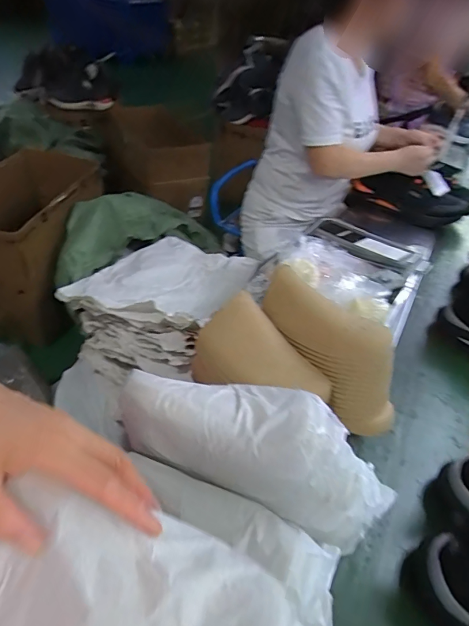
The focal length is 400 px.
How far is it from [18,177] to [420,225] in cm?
153.2

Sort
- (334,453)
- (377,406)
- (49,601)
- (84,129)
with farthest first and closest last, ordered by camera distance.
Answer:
(84,129) > (377,406) > (334,453) > (49,601)

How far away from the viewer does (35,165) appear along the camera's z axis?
1.657 metres

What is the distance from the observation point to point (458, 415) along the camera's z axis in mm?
647

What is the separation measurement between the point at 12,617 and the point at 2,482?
77 mm

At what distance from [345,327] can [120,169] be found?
78.46 inches

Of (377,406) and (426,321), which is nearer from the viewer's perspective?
(377,406)

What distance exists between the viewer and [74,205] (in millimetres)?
1456

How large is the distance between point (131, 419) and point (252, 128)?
1.984 metres

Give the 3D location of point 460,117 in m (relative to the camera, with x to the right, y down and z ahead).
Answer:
(0.741, -0.641, 1.311)

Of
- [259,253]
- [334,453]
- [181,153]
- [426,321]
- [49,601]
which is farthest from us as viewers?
[181,153]

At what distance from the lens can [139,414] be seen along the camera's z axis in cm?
39.9

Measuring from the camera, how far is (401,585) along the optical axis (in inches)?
18.75

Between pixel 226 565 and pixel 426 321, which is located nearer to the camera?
pixel 226 565

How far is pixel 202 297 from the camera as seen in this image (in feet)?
2.822

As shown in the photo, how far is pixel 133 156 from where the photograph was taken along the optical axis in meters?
2.102

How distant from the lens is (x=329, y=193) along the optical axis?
1128 millimetres

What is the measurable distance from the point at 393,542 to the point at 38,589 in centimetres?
42.9

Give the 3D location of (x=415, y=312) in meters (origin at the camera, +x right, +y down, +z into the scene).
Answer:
(0.384, -0.001, 0.847)

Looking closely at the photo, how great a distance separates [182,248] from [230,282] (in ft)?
0.574

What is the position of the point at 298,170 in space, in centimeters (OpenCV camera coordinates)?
(17.4, -38.5, 108.4)

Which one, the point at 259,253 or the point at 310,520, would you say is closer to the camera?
the point at 310,520

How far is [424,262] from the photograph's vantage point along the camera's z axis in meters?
0.837
